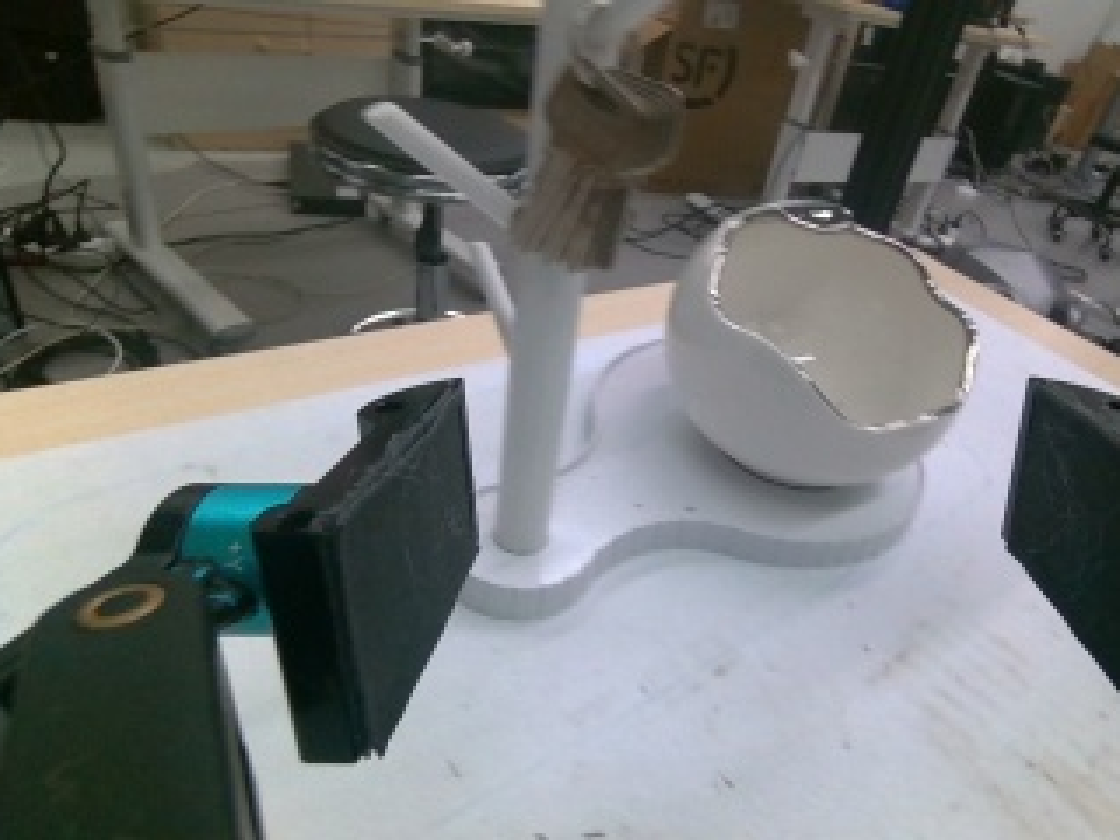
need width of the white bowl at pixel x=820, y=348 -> about 4.8 inches
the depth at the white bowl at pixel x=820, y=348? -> about 15.2 inches
